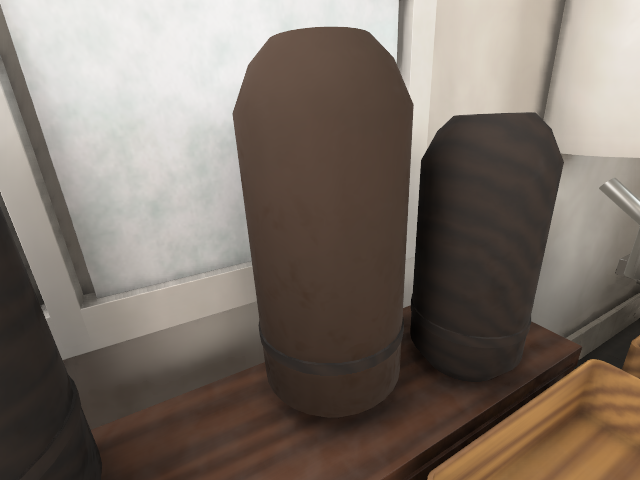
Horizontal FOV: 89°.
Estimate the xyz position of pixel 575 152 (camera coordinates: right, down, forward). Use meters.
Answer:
(0.839, -0.287, 1.077)

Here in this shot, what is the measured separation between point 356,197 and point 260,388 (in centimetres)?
41.8

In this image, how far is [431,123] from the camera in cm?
96.5

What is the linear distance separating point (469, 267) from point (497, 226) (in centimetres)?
7.3

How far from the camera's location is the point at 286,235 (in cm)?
39.7

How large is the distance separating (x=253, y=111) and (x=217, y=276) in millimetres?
412

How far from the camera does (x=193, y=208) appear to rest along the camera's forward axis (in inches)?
25.37

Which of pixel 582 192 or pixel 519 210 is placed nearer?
pixel 519 210

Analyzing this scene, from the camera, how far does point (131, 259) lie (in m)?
0.617

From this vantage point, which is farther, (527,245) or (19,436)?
(527,245)

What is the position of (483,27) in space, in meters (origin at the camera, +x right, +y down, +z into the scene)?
(0.475, -0.618, 0.953)

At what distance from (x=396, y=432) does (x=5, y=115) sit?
73.3cm

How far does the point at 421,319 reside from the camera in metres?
0.585

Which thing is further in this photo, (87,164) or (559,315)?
(559,315)

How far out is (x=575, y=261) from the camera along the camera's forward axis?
170.7 centimetres

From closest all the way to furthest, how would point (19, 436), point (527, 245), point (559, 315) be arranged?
1. point (19, 436)
2. point (527, 245)
3. point (559, 315)

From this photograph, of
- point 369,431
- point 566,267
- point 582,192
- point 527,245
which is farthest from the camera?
point 566,267

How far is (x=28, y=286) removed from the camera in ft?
1.108

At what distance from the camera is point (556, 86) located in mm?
1112

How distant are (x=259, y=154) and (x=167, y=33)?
34.6 centimetres

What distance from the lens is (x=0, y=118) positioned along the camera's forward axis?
18.11 inches

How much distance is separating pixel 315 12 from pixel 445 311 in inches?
24.22

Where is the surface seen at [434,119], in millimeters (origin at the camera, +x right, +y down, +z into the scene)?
(337, -355, 966)
